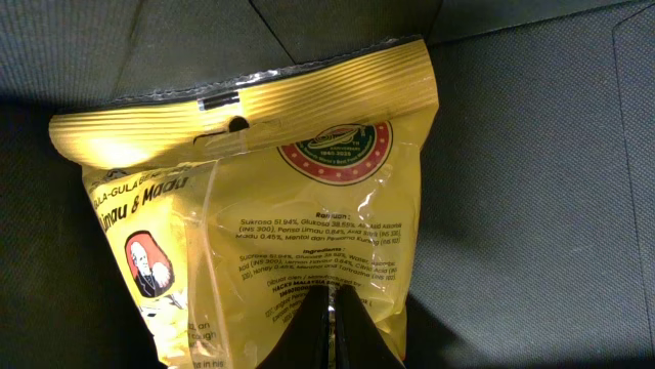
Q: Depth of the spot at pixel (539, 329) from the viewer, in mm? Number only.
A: 113
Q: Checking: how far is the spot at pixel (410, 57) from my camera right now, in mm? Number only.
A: 100
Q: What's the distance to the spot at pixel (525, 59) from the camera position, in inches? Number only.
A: 4.2
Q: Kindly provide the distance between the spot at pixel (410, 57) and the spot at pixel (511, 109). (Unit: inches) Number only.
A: 1.5
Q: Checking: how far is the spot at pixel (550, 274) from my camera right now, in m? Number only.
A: 0.111
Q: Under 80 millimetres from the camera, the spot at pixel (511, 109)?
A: no
